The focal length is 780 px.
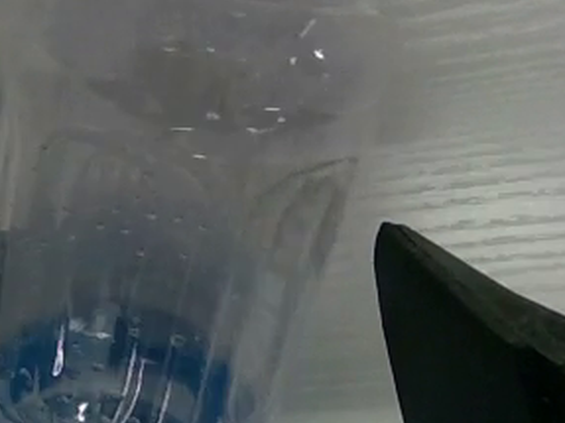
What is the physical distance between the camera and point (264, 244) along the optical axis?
6.96 inches

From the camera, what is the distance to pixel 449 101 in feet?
0.57

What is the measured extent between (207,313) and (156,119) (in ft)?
0.14

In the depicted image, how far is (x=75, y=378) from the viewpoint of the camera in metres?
0.15

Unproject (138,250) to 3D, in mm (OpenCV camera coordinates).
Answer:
(-30, 8, 162)

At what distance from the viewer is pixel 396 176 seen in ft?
0.59

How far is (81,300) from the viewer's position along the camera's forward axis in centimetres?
15.6

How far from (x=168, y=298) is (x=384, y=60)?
0.223 feet

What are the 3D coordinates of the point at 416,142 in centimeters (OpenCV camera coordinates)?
(2.9, -1.6, 17.7)

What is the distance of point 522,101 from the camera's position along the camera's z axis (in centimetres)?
17.3

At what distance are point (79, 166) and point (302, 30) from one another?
0.181 feet

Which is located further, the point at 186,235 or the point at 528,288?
the point at 528,288

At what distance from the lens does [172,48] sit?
161 millimetres

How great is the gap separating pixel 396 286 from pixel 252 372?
0.06m

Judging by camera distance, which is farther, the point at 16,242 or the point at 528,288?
the point at 528,288

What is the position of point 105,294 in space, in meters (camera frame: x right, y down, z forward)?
(-0.036, 0.017, 0.158)

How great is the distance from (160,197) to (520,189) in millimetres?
82

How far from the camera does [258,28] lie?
0.16 meters

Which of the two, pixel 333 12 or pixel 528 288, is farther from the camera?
pixel 528 288

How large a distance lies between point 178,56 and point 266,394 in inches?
3.49

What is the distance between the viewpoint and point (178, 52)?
0.528 feet
